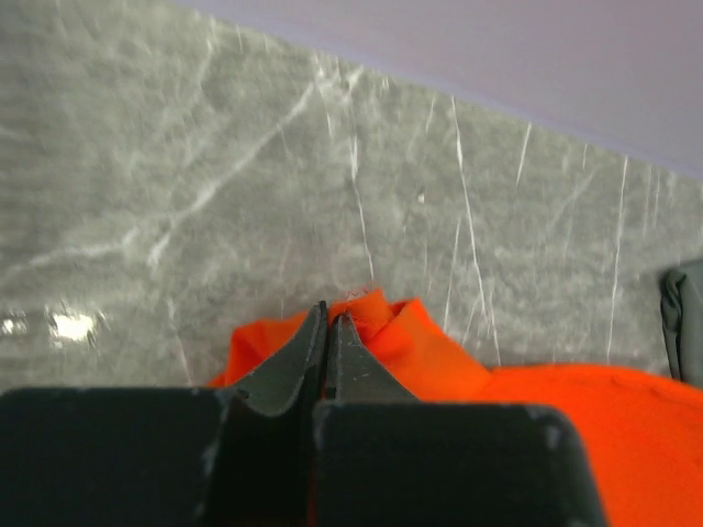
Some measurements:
Query: How far is it from the spot at 656,147 over to the spot at 559,290? I need it in m.
Result: 0.207
Query: Q: distance between the spot at 425,114 and the spot at 352,157? I need it in m.
Result: 0.081
Query: Please determine how far apart the spot at 452,67 and the spot at 519,154 are. I need it in m.
Result: 0.107
Query: What's the depth to the spot at 352,157? I need it in m.
Result: 0.303
Query: The spot at 240,165: less than 0.57 meters from camera? Yes or no?
Result: yes
